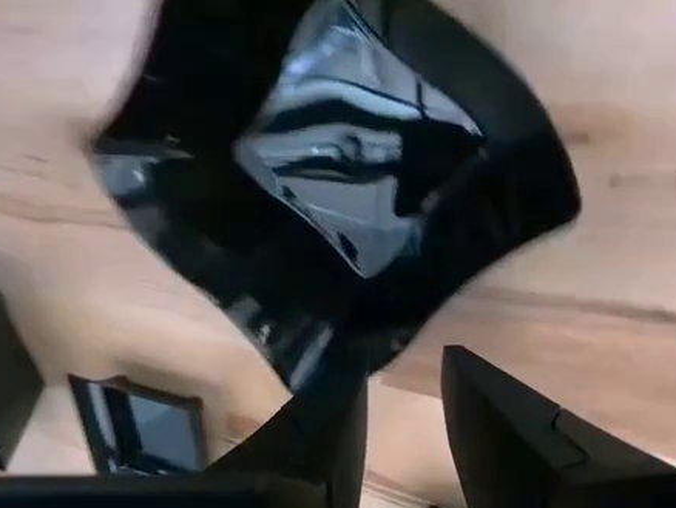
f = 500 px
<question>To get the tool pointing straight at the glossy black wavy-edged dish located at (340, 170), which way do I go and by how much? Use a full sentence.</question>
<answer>To aim the arm at the glossy black wavy-edged dish located at (340, 170), jog it 0.016 metres to the left and 0.037 metres up.</answer>
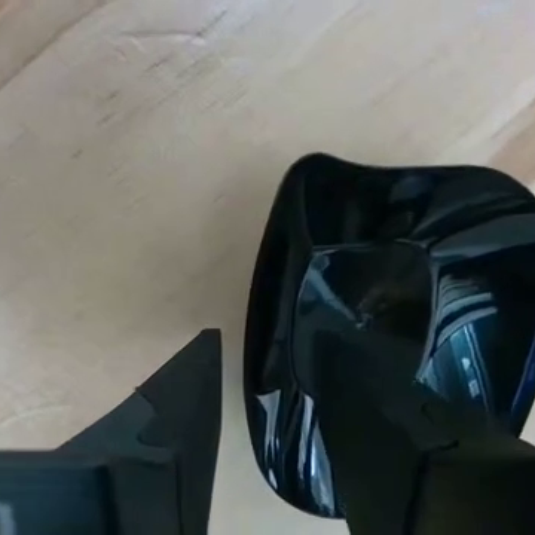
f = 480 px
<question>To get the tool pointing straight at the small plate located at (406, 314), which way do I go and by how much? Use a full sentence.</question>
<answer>To aim the arm at the small plate located at (406, 314), jog it 0.031 metres to the right and 0.007 metres up.</answer>
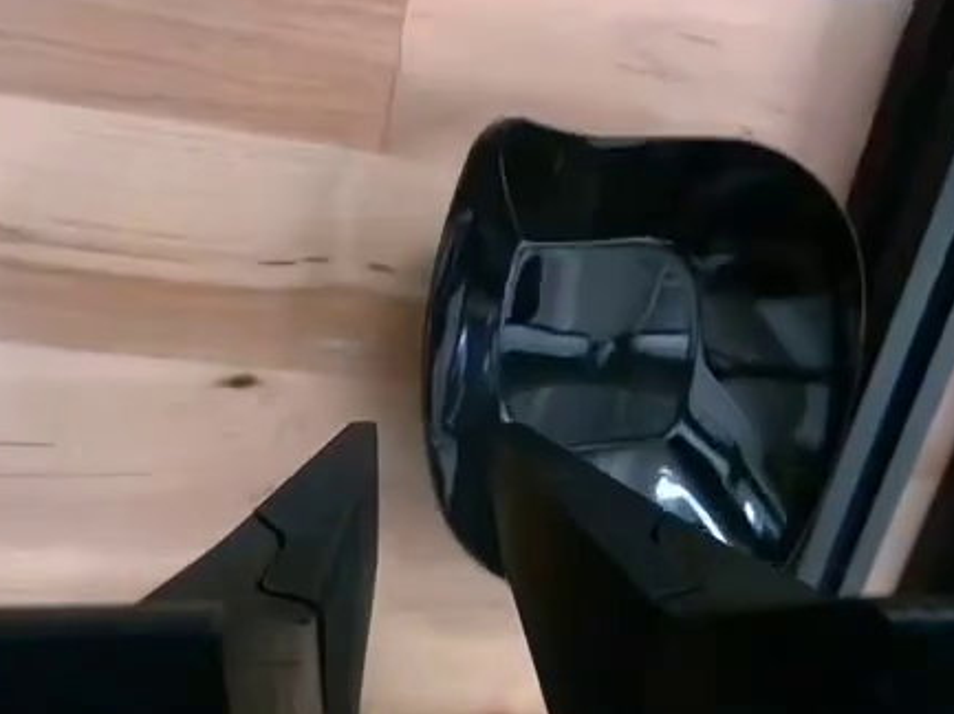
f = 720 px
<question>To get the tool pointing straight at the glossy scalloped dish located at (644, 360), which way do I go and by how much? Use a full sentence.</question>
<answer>To aim the arm at the glossy scalloped dish located at (644, 360), jog it 0.039 metres to the right and 0.003 metres up.</answer>
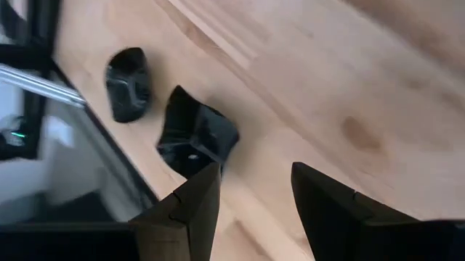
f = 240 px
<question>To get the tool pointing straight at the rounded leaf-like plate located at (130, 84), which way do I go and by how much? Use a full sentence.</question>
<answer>To aim the arm at the rounded leaf-like plate located at (130, 84), jog it 0.144 metres to the left and 0.008 metres up.</answer>
